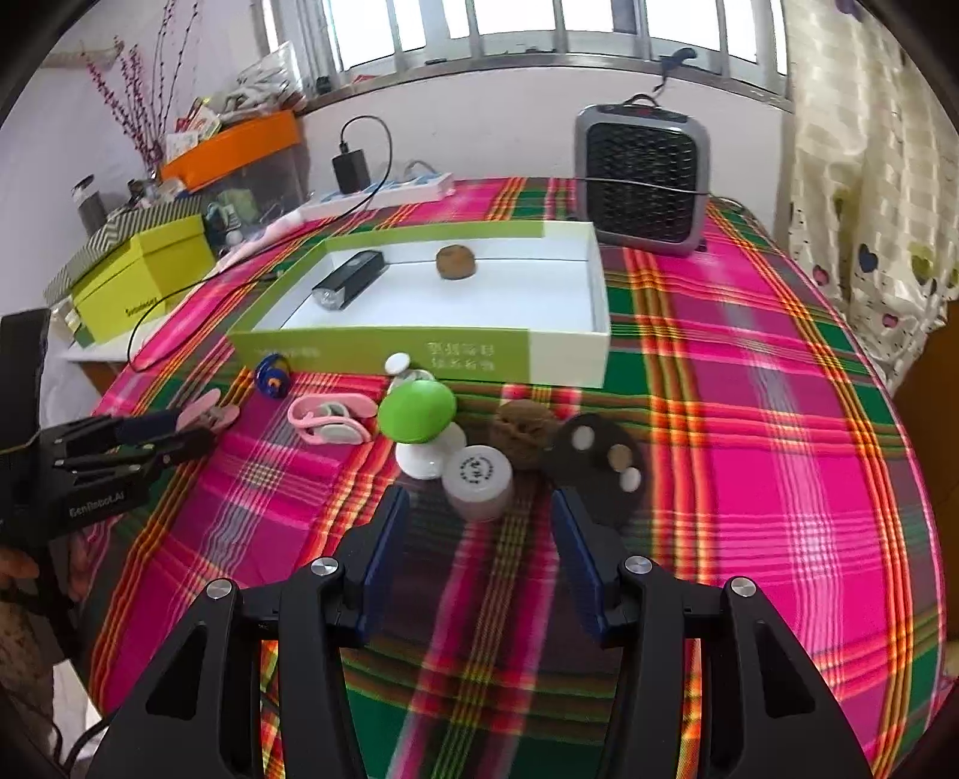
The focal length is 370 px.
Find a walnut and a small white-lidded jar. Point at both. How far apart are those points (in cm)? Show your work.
Walnut: at (522, 431), depth ≈ 14.2 cm
Small white-lidded jar: at (478, 480), depth ≈ 13.5 cm
Offset across the image ≈ 2.4 cm
Depth offset = 14.2 - 13.5 = 0.7 cm
Distance = sqrt(offset across the image^2 + depth offset^2) = sqrt(2.4^2 + 0.7^2) = 2.5 cm
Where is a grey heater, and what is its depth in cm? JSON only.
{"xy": [642, 179], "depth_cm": 23.2}
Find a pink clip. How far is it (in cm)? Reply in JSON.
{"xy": [330, 419], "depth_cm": 16.6}
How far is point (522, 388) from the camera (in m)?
0.185
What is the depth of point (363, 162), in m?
0.458
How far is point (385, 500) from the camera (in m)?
0.104
